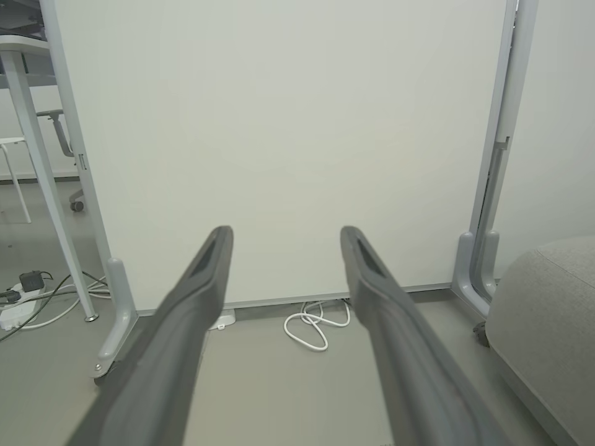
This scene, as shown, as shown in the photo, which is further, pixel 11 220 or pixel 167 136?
pixel 11 220

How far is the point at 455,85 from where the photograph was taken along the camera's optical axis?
701mm

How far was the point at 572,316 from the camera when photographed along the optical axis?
45.5 centimetres

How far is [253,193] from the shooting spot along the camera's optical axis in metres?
0.75

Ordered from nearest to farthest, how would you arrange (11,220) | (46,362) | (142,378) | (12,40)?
(142,378) → (12,40) → (46,362) → (11,220)

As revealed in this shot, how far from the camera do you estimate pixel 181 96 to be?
2.130 feet

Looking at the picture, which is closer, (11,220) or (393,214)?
(393,214)

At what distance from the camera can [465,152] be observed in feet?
2.52

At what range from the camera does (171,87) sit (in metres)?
0.64

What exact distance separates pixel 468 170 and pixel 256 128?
0.56 m

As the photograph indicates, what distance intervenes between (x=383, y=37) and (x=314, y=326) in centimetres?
75.1

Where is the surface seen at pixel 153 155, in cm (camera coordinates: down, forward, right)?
(-15.7, 69.0, -33.1)

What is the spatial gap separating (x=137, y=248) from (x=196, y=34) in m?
0.52

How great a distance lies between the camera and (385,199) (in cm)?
79.3

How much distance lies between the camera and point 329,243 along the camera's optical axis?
2.706ft

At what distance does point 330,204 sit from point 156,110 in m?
0.46

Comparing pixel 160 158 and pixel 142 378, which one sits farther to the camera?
pixel 160 158

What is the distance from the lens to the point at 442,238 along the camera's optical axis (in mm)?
858

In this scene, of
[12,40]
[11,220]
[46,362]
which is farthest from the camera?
[11,220]

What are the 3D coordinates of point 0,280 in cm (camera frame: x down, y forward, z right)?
(23.2, 115.5, -117.8)

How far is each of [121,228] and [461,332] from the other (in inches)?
36.73

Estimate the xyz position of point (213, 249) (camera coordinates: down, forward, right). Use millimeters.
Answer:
(9, 98, -27)

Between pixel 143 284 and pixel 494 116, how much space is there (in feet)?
3.29
